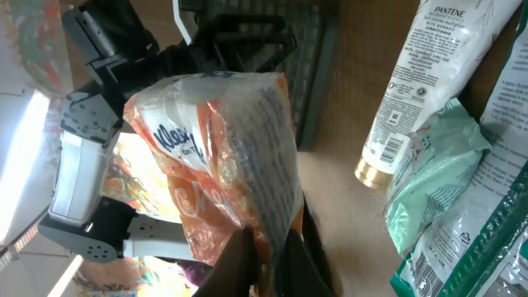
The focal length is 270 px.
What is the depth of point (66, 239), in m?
0.423
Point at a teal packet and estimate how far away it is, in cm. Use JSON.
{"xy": [437, 167], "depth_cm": 18.8}
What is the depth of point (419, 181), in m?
0.203
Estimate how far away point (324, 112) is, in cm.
58.7
